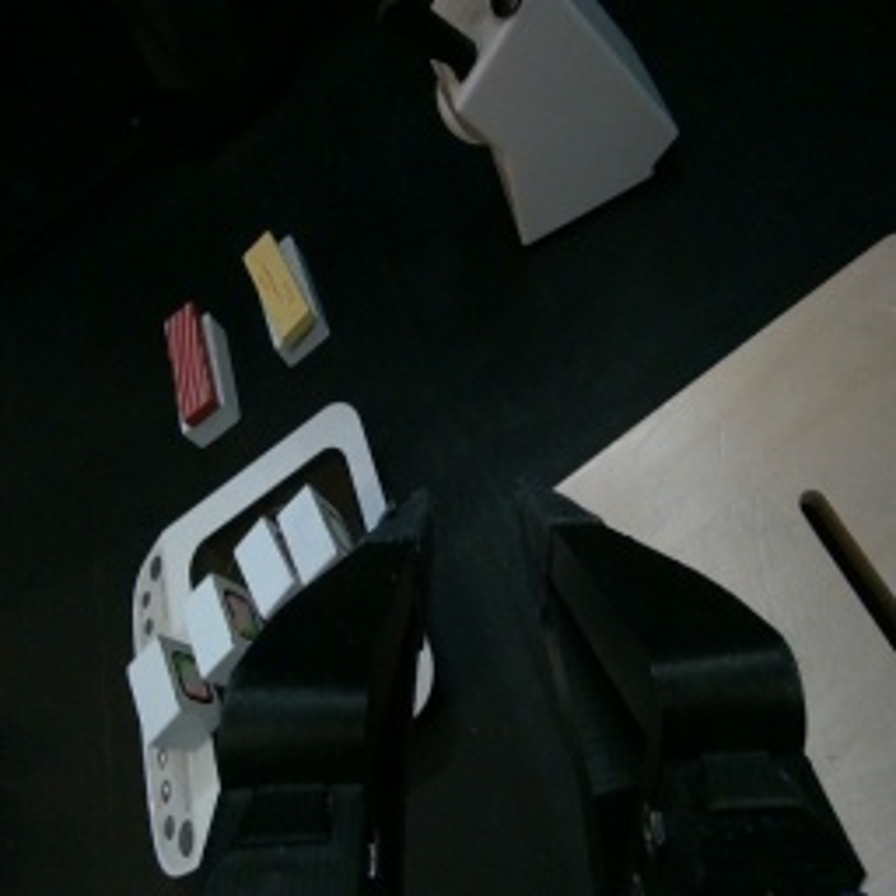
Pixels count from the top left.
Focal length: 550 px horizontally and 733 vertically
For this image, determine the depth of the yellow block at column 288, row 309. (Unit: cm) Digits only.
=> 39.1
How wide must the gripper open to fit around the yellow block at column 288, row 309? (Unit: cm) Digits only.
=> 2.9
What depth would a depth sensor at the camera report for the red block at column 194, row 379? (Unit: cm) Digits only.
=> 40.1
